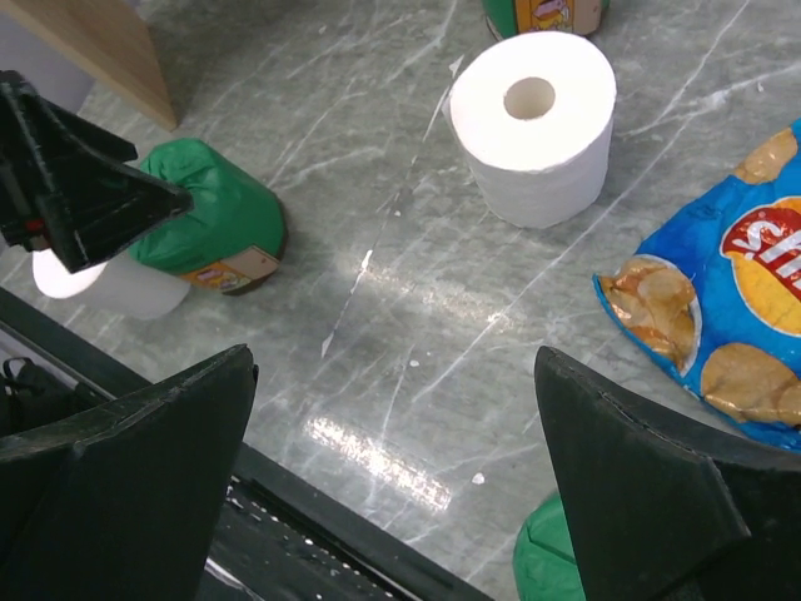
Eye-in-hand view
To line the roll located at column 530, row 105 up with the gripper, the robot's other arm would have to move it in this image to the left.
In the photo, the snack bag located at column 707, row 293 appears, relative to the roll, more to the right.
Considering only the image's vertical axis, the way the snack bag located at column 707, row 293 lies from the roll is down.
